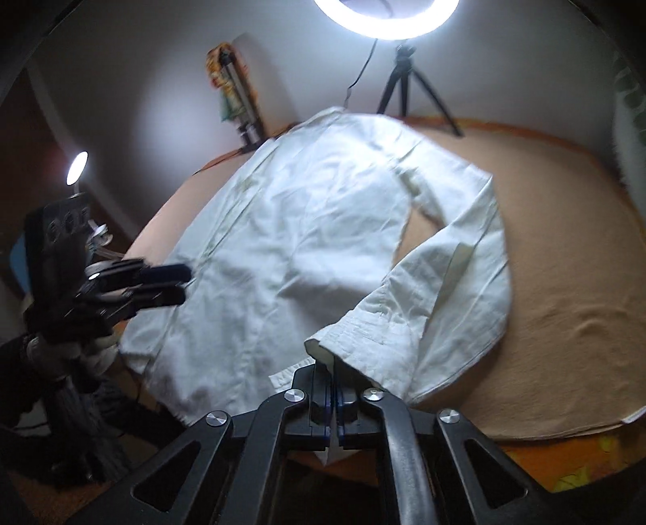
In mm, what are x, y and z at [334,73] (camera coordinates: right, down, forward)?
(21, -485, 436)

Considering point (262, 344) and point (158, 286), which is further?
point (262, 344)

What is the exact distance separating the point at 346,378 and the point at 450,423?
4.5cm

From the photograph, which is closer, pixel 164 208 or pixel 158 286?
pixel 158 286

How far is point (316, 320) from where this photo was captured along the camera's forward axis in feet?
0.69

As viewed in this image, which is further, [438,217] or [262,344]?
[438,217]

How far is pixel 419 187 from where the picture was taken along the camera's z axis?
26.7cm

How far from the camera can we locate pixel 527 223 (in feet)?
0.70

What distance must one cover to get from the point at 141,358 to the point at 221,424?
296 mm

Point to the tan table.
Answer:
[565,282]

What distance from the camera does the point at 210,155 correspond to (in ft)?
2.52

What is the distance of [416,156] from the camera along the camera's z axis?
12.84 inches

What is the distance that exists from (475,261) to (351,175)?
0.693ft

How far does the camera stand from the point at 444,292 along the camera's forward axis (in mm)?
179

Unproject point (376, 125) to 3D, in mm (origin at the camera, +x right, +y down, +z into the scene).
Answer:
(95, -286, 393)

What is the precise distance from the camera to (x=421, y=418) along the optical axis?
72 mm

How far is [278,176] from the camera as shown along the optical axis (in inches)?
15.59

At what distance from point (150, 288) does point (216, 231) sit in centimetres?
21.0
